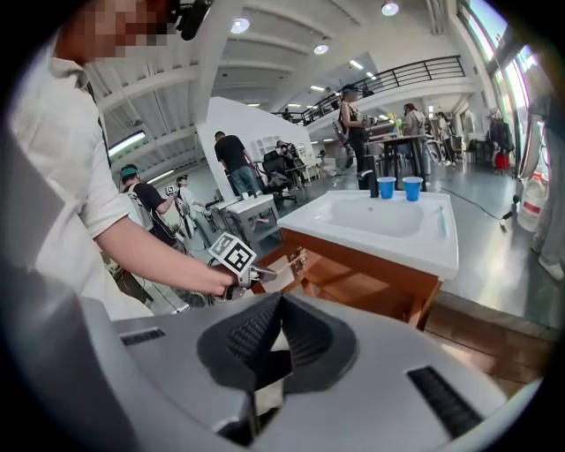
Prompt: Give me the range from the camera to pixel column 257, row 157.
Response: around 3.65 m

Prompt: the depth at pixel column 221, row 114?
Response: around 2.66 m

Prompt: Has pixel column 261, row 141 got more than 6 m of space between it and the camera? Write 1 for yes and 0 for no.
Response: 0

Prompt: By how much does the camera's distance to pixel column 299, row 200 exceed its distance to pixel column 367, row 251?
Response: around 2.28 m

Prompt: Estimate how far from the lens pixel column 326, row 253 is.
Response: around 0.42 m

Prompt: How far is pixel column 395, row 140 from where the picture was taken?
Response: around 1.05 m

